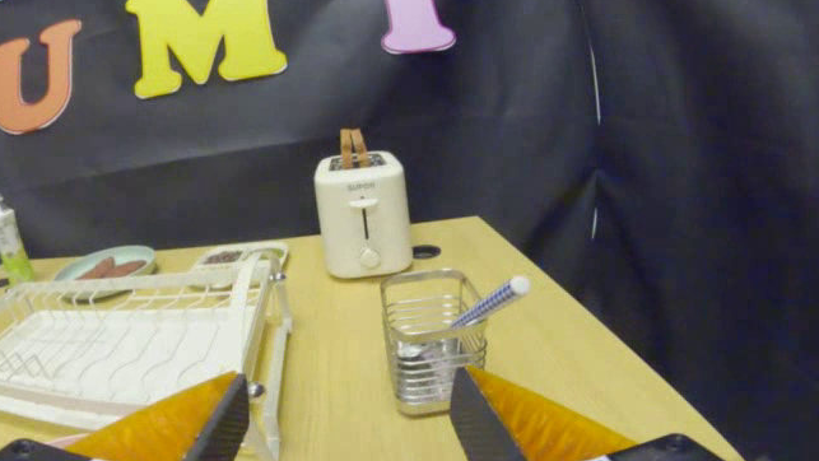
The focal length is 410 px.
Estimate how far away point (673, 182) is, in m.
0.615
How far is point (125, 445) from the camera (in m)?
0.083
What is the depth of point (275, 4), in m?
0.743
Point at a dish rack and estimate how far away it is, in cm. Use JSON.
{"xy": [77, 349], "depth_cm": 37.8}
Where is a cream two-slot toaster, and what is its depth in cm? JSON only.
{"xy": [359, 190], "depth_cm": 53.2}
